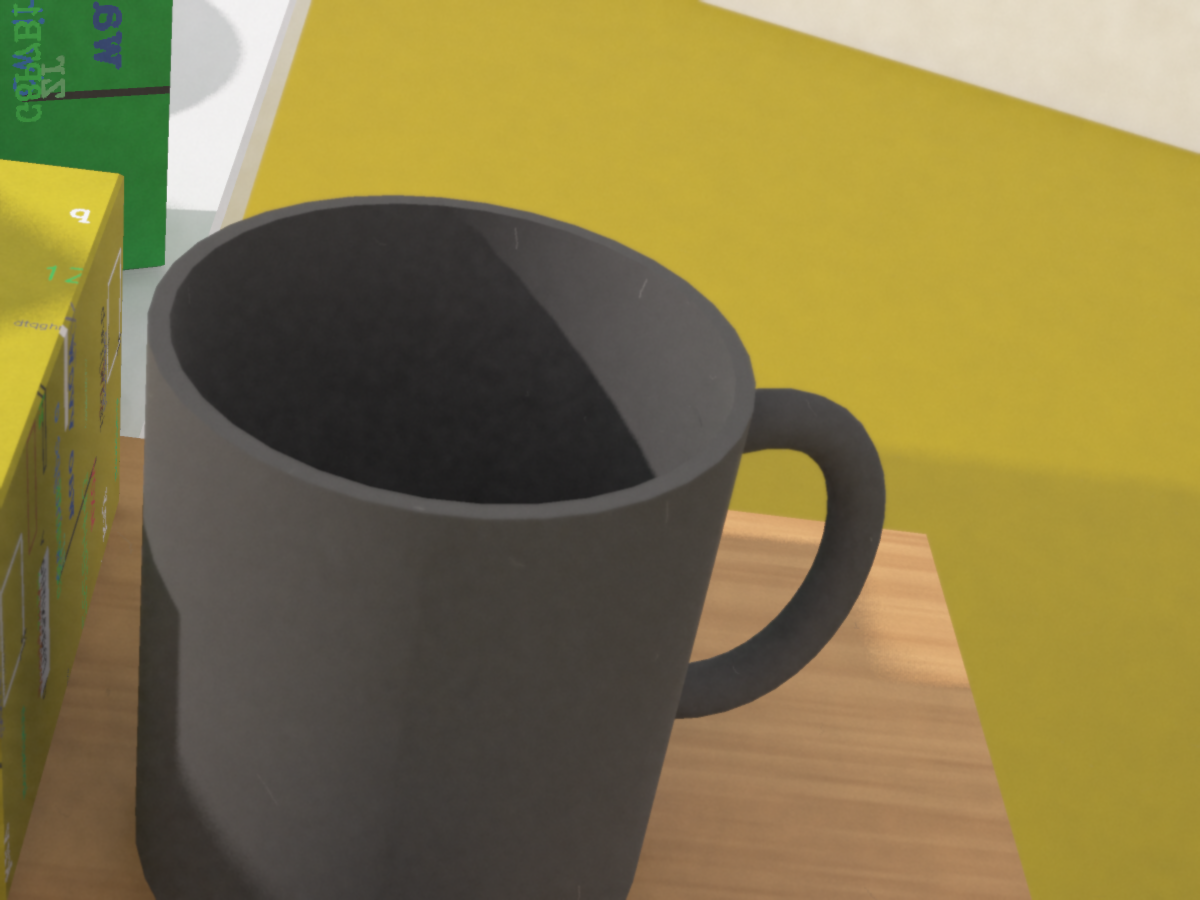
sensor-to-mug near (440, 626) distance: 0.229 m
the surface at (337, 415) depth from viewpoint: 0.306 m
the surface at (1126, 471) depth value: 1.993 m
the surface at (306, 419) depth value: 0.303 m
